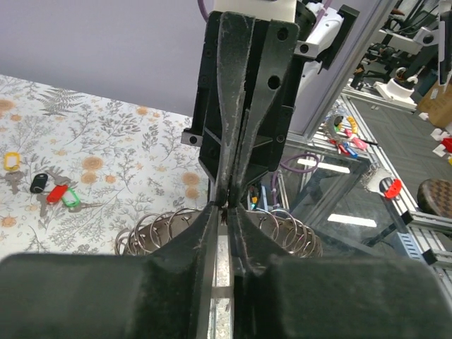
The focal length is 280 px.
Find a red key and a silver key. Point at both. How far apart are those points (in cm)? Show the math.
Red key: at (57, 193), depth ≈ 48.0 cm
Silver key: at (60, 180), depth ≈ 50.7 cm
Difference in the image plane ≈ 2.6 cm
Depth difference = 50.7 - 48.0 = 2.7 cm
Total distance = √(difference in the image plane² + depth difference²) = √(2.6² + 2.7²) = 3.7 cm
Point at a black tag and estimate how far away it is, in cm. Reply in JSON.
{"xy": [38, 185], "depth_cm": 48.2}
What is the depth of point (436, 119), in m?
3.35
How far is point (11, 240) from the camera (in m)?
0.41
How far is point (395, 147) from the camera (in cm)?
281.2
